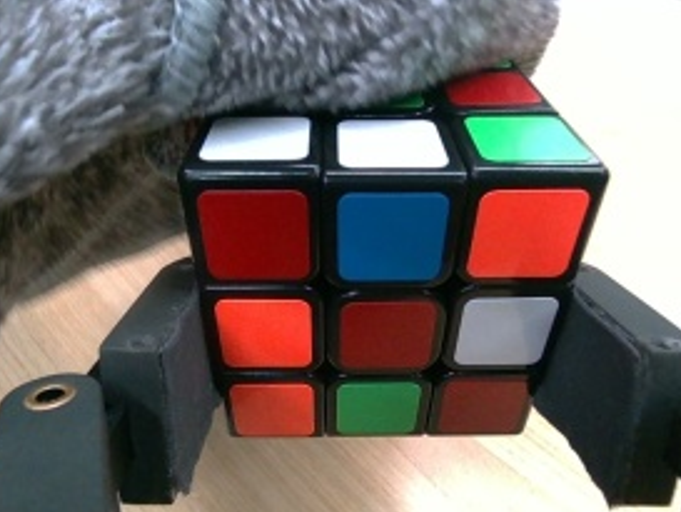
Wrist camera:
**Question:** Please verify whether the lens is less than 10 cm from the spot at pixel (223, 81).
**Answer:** Yes.

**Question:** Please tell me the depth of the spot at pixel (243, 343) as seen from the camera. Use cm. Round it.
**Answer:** 8

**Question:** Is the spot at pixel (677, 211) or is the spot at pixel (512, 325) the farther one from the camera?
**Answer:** spot at pixel (677, 211)

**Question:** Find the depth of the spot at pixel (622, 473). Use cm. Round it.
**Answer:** 7

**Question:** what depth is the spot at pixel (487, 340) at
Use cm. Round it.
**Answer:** 9

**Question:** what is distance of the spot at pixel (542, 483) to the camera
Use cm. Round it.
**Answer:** 17

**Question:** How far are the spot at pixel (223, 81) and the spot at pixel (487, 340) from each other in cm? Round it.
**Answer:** 6

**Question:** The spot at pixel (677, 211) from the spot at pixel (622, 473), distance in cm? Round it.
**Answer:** 24

